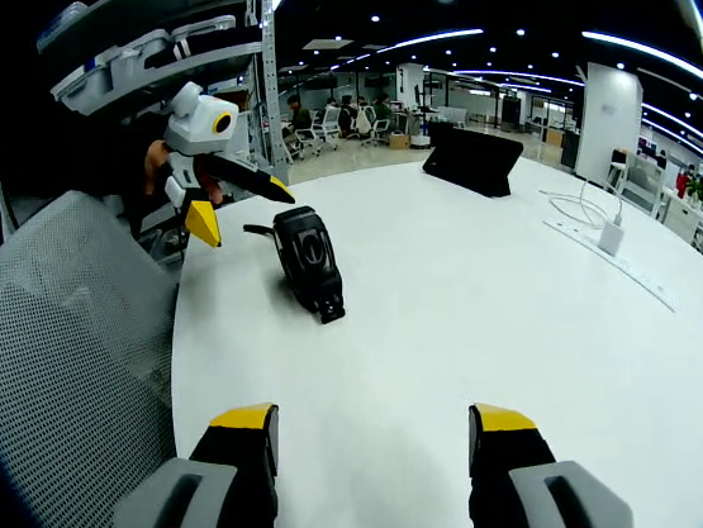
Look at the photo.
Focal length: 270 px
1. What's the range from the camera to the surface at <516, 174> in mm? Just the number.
657
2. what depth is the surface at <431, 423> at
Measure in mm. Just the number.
152
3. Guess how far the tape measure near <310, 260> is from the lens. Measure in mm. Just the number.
233
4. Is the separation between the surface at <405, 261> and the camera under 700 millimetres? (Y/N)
Y.
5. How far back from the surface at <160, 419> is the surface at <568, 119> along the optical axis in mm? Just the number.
3537
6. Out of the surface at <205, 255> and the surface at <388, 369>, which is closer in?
surface at <388, 369>
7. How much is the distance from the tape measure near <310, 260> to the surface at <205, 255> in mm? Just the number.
246
